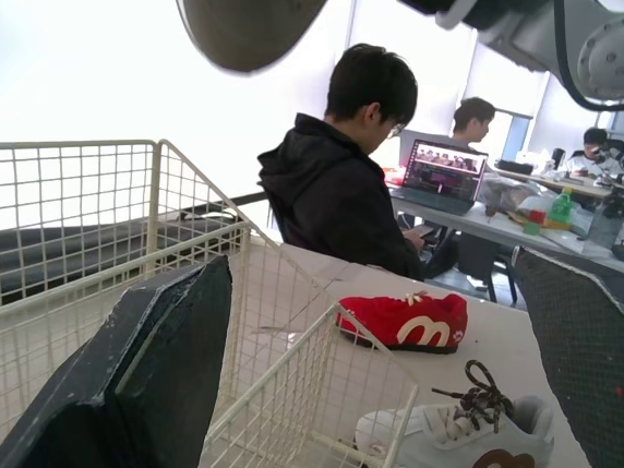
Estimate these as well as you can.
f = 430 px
1. If you measured straight from pixel <319, 203> to pixel <363, 207> with a ruler, what would you get (millimeters)? Digits only.
102
2. What's farther from the viewpoint: pixel <319, 203> or pixel <621, 381>?
pixel <319, 203>
3. Is pixel <417, 352> or is pixel <387, 85> the farther one from the camera?
pixel <387, 85>
4. How far from the camera would you say pixel <346, 279> is (millimeters)? Digits only.
706
5. Along the viewing direction, how far away is pixel <363, 207> (millimeters)? Digits only.
968
